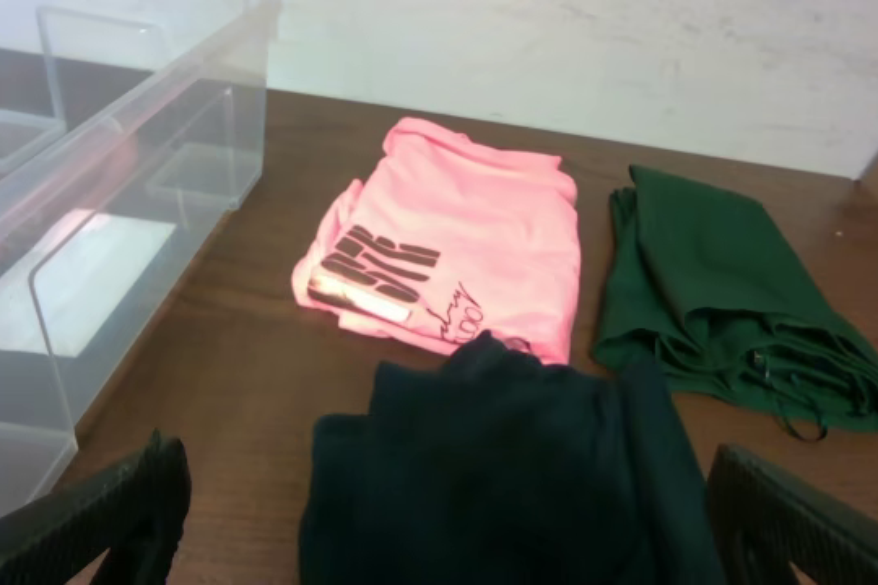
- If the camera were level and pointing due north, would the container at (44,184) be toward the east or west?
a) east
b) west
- b
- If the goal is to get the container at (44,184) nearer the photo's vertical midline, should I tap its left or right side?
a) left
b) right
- a
